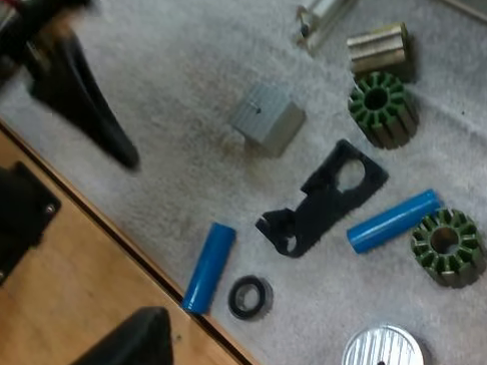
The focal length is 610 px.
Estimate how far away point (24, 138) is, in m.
0.579
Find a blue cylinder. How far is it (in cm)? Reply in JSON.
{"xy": [403, 217], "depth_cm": 38.9}
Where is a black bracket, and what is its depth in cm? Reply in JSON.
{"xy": [325, 206], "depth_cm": 43.0}
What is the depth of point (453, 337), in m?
0.371
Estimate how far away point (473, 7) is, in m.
0.425
